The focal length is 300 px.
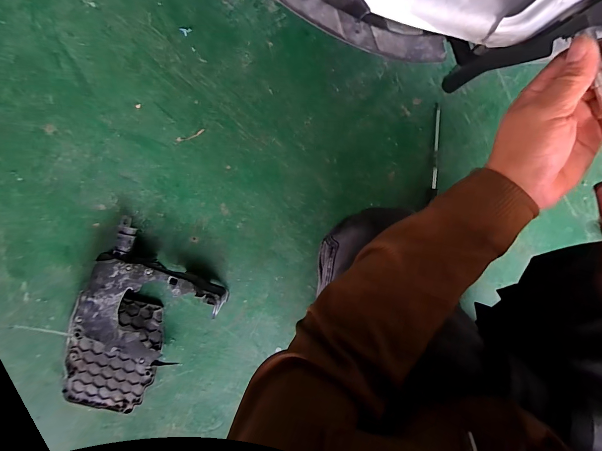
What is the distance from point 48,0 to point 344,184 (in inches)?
29.96

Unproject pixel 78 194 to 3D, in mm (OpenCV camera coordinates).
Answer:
(-527, -73, 722)

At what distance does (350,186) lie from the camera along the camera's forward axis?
0.728m

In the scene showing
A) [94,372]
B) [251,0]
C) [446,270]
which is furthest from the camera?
[94,372]

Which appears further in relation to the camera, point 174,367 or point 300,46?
point 174,367

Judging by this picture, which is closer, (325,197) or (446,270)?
(446,270)

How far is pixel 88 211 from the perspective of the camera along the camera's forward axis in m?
0.750

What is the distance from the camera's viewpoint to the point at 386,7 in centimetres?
27.4

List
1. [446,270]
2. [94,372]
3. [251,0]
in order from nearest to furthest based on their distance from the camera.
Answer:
[446,270] → [251,0] → [94,372]

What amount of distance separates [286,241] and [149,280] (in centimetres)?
32.5

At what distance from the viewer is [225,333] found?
2.512 feet

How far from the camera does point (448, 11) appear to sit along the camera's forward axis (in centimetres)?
26.8

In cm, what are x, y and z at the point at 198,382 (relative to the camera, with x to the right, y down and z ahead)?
(-26.1, 39.9, 77.5)

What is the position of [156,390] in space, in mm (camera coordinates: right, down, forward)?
(-359, 410, 759)

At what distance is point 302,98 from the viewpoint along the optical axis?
70.4 cm

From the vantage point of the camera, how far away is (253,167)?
0.721 meters

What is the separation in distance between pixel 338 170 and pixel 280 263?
0.863ft

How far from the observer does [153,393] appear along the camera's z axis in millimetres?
759

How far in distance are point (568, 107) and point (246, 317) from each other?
70.4 centimetres

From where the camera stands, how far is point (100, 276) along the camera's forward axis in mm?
681

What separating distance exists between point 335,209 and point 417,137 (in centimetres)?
25.0

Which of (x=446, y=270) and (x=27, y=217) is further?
(x=27, y=217)

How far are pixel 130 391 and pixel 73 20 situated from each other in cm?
89.0
